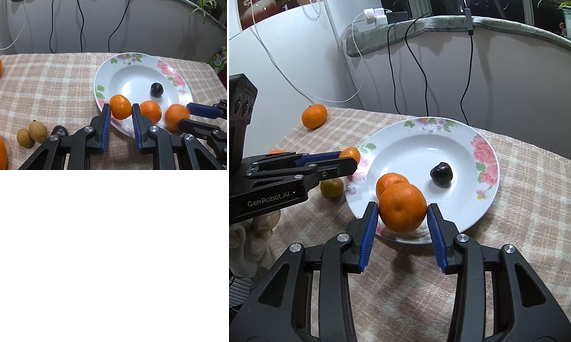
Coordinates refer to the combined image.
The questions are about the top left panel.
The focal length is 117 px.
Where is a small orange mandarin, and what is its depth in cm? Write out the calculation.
Pixel: (120, 106)
Endpoints: (117, 94), (124, 119)
Apparent size = sqrt((124 - 117)^2 + (119 - 94)^2) = 26 px
Actual size ≈ 2.8 cm
Distance = focal length * actual size / apparent size = 117 * 2.8 / 26 = 12.6 cm
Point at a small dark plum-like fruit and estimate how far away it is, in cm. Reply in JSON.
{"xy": [157, 89], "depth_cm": 19.8}
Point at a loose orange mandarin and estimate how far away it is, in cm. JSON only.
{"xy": [151, 111], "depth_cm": 14.9}
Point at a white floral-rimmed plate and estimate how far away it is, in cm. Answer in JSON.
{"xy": [104, 72], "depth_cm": 19.0}
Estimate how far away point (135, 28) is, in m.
0.421
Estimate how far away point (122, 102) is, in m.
0.118
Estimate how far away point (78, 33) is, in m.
0.389
